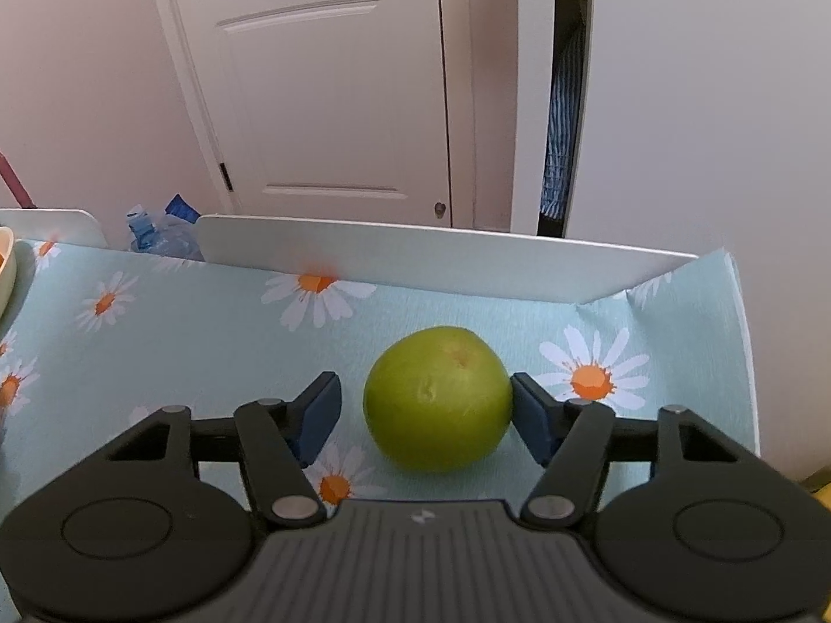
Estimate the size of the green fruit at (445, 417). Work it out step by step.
Physical span ~ 4.7 cm
Edges: (407, 337), (468, 464)
Span in pixels = sqrt((468 - 407)**2 + (464 - 337)**2) = 141 px
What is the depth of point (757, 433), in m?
0.10
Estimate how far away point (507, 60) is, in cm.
93.4
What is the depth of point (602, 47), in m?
0.18
